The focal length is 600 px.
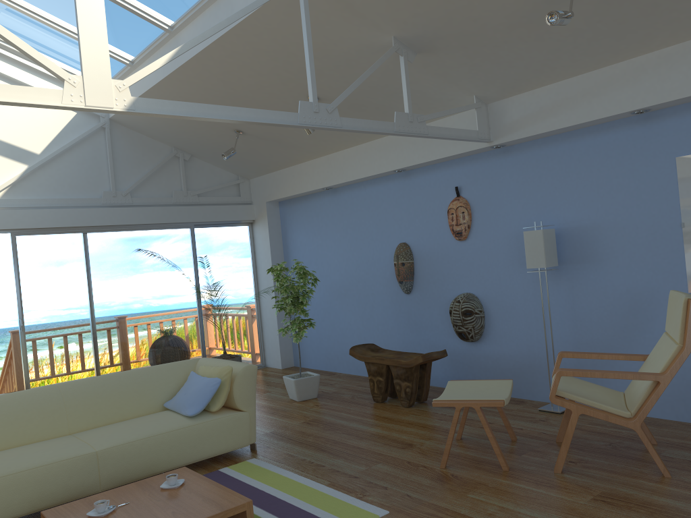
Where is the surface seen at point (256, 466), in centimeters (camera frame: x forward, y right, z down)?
(408, -60, 141)

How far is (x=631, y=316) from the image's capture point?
444 cm

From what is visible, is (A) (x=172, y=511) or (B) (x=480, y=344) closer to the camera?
(A) (x=172, y=511)

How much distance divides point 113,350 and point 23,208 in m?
1.82

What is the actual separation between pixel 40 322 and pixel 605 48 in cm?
593

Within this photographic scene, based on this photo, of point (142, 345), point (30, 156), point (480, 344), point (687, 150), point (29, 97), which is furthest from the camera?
point (142, 345)

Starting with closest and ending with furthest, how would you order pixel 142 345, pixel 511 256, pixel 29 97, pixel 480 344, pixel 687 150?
pixel 29 97 → pixel 687 150 → pixel 511 256 → pixel 480 344 → pixel 142 345

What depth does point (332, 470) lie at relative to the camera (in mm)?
3910

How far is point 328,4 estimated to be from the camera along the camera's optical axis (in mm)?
4171

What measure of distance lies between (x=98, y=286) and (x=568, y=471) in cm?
535

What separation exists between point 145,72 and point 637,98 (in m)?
3.20

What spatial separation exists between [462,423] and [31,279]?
15.7ft

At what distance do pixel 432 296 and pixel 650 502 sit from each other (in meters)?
3.14

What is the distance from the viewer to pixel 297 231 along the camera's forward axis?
7.67 metres

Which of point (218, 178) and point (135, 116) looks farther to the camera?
point (218, 178)

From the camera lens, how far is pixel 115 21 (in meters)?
5.51

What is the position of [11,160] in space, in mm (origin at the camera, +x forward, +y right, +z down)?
(6342, -3536, -1048)

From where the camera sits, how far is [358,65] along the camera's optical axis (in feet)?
15.9

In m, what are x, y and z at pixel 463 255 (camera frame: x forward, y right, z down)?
(5.62, 1.11, -0.03)

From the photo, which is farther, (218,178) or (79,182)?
(218,178)

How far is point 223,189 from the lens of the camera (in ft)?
25.9

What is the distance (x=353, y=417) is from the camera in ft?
16.9

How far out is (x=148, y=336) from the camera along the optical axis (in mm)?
7129
